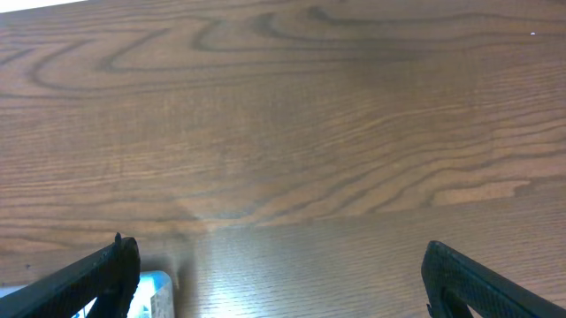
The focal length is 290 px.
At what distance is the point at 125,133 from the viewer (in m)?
0.386

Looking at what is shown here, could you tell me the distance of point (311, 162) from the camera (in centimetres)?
36.8

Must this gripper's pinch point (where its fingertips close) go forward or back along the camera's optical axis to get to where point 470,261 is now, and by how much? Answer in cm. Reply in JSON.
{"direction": "back", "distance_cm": 1.8}

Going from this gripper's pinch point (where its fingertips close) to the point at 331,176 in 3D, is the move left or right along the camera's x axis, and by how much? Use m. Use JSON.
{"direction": "right", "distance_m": 0.065}

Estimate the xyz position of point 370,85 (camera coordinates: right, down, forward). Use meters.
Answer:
(0.118, -0.096, 0.378)

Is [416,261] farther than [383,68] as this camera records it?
No

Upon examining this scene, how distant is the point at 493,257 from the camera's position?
34.1cm

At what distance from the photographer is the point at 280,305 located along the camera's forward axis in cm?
34.7

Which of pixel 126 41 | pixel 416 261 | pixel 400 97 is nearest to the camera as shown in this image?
pixel 416 261

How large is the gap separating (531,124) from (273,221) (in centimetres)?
34.9

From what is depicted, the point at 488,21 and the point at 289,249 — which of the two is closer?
the point at 289,249

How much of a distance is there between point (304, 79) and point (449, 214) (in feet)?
0.820

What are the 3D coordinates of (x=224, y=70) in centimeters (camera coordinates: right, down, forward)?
(-7.7, -12.0, 39.1)

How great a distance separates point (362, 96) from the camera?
0.376 m

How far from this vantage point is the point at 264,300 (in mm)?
348

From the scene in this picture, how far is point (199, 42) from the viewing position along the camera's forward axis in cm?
39.8

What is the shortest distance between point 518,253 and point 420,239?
0.380ft

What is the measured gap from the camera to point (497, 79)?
370mm

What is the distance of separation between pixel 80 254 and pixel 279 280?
0.261 metres

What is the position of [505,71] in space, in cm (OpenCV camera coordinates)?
(29.4, -11.3, 37.1)

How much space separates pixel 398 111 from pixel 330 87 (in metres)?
0.093

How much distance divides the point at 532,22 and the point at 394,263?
36.7cm

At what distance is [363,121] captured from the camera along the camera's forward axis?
372 millimetres

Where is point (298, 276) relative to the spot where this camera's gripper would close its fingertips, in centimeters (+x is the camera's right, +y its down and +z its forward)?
(2.2, 11.1, 25.5)

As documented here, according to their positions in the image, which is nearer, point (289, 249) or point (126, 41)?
point (289, 249)

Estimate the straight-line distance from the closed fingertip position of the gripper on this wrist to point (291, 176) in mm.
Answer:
273

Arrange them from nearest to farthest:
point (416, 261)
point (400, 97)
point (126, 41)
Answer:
1. point (416, 261)
2. point (400, 97)
3. point (126, 41)
